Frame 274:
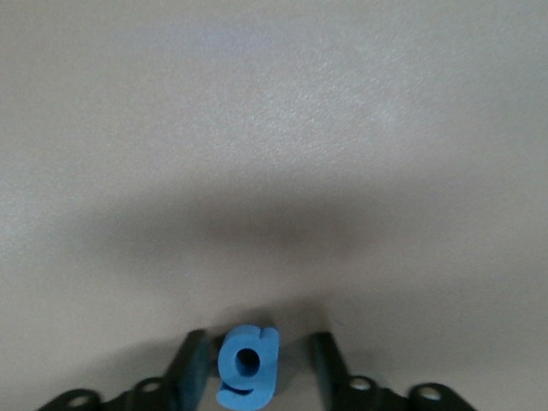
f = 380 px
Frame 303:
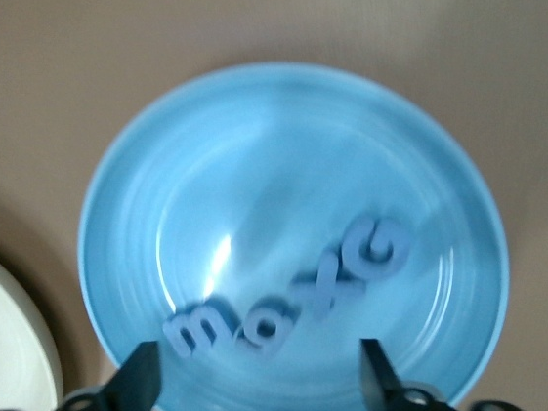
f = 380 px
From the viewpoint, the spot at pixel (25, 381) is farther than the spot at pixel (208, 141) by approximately 6.7 cm.
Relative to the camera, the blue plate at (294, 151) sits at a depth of 17.7 cm.
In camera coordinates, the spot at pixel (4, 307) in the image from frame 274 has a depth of 15.7 cm.
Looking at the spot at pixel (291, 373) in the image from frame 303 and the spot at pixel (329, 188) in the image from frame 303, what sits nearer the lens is the spot at pixel (329, 188) in the image from frame 303.
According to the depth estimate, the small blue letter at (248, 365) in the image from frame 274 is 14.9 cm from the camera.
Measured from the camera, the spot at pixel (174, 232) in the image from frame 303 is 19.8 cm away.
